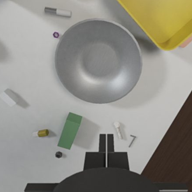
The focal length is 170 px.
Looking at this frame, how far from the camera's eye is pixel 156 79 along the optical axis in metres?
0.338

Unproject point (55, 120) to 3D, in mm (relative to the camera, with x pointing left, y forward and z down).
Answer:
(97, 412, 58)

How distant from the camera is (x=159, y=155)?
4.692 ft

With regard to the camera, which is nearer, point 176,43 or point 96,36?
point 176,43

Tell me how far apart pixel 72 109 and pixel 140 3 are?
0.827 feet

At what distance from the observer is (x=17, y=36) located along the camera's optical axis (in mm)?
327

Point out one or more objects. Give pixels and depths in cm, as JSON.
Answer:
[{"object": "battery", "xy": [58, 12], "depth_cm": 29.0}, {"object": "plug", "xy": [41, 133], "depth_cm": 41.7}, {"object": "block", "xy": [69, 130], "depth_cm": 38.2}, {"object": "bolt", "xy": [117, 126], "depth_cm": 38.9}, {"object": "bowl", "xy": [98, 60], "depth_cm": 32.8}, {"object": "nut", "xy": [54, 35], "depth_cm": 31.6}]

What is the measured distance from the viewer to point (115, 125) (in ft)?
1.272

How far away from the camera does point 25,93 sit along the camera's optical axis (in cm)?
38.4

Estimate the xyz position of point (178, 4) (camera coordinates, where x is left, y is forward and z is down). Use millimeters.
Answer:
(-137, 270, -151)

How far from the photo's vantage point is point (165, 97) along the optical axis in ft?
1.166

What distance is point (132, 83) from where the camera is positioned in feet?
1.024

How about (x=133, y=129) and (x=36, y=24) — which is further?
(x=133, y=129)

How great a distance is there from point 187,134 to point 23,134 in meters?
1.272

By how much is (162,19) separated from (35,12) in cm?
22.0

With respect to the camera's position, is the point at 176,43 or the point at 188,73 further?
the point at 188,73

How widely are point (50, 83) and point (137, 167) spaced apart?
0.328 metres

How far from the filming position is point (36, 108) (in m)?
0.400
